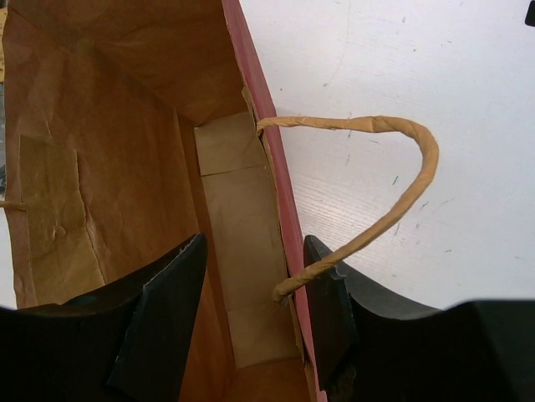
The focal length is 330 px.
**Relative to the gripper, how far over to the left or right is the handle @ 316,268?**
Right by 0.9 in

